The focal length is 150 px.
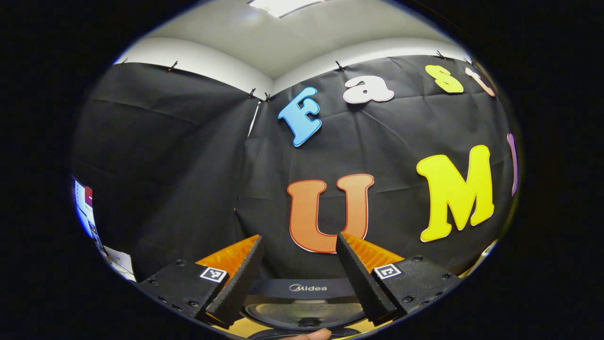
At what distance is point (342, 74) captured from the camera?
62.3 centimetres

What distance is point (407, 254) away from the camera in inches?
10.74

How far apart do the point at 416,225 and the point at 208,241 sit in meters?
0.75

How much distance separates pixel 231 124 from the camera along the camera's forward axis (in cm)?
73.0

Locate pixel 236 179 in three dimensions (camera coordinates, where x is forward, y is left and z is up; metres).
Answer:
(0.662, 0.310, -0.046)

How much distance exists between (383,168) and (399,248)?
275 millimetres

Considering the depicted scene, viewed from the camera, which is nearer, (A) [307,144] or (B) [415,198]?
(B) [415,198]

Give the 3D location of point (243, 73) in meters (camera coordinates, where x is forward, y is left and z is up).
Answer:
(1.203, 0.627, 1.207)

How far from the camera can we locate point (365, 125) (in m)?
0.48

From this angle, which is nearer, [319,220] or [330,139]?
[319,220]

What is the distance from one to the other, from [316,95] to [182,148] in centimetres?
71.9

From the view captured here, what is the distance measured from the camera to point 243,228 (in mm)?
550

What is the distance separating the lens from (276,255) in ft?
1.47

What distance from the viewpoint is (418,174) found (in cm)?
33.1

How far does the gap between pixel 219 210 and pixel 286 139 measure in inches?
18.57

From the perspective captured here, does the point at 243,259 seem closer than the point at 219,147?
Yes

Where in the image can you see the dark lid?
(304, 295)

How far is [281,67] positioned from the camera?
52.83 inches
